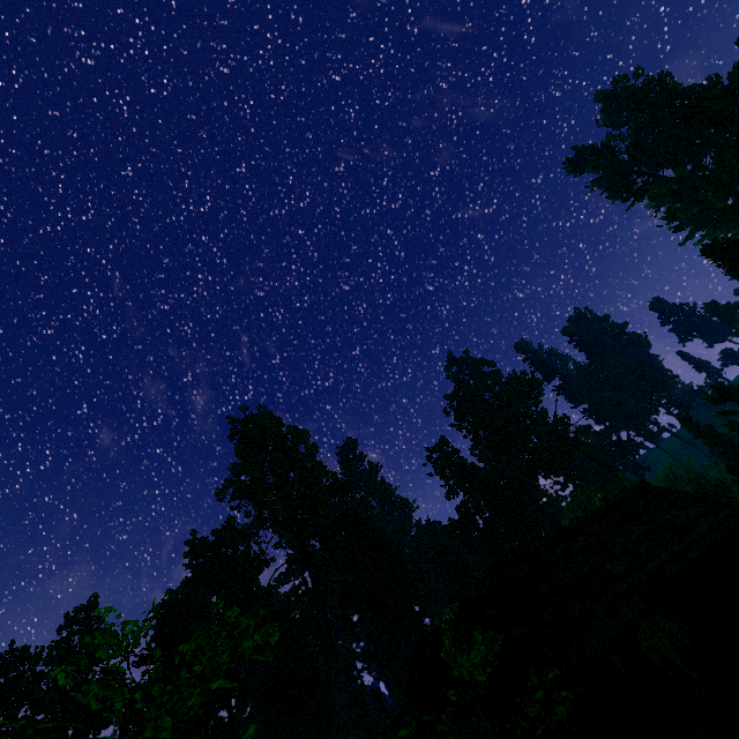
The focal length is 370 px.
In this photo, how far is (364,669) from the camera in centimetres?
3831

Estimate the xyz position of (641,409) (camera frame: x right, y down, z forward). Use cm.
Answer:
(5768, 845, 7838)

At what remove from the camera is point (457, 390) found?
71.5 meters

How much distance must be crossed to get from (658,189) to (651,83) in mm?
19225

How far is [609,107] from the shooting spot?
7650cm

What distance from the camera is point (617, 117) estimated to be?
250 feet

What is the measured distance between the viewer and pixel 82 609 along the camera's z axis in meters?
45.5

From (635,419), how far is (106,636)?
94065 mm

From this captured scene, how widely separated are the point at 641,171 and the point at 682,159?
26.8 feet

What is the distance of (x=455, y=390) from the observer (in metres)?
71.6

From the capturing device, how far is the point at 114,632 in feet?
43.8

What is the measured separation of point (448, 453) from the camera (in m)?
66.2

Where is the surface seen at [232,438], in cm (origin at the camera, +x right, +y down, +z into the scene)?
(-2372, 1191, 6406)

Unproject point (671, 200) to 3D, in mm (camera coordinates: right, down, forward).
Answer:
(56846, -31847, 69562)

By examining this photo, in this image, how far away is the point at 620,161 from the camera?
77562mm
